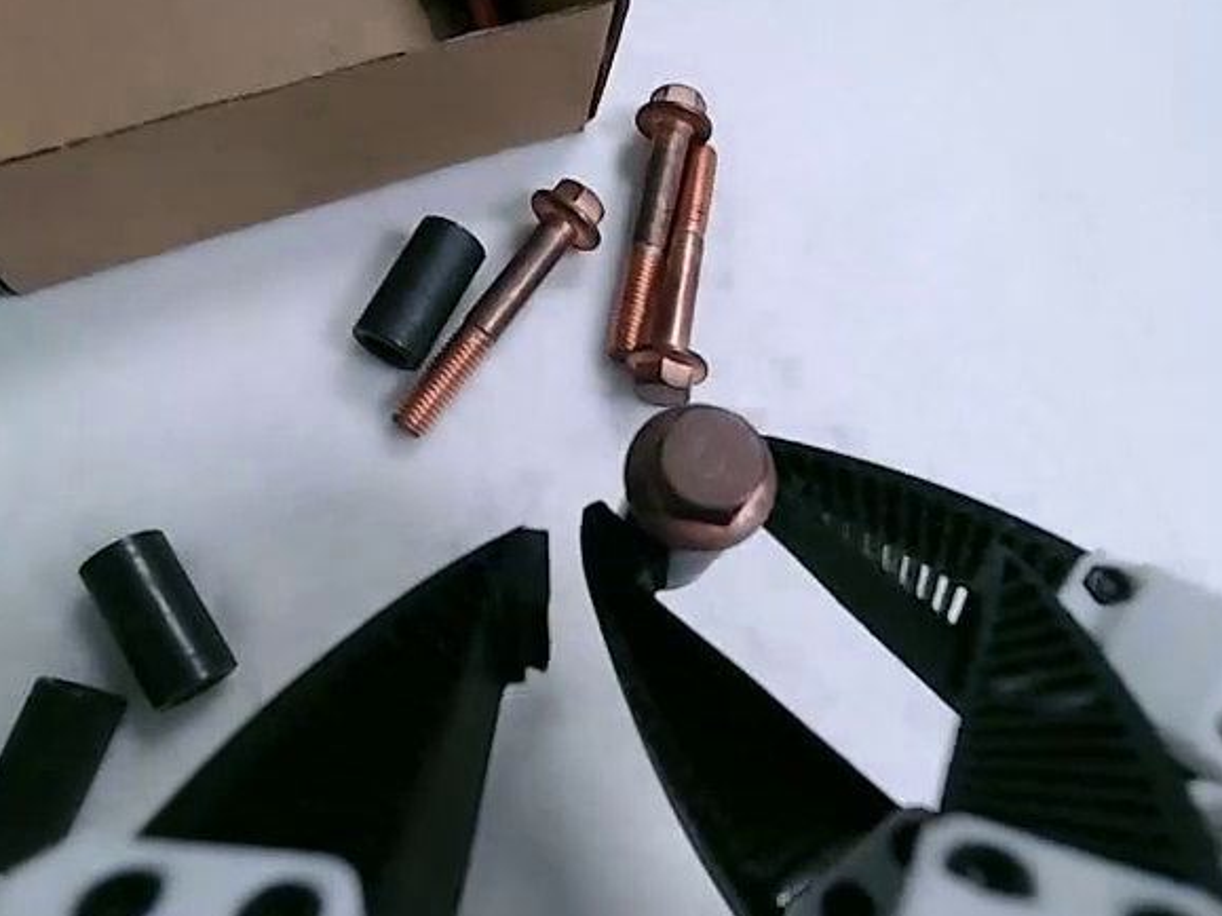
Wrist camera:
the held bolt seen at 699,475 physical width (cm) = 2
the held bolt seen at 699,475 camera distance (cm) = 12
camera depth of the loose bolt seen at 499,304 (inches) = 9
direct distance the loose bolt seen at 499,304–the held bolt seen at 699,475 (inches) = 5
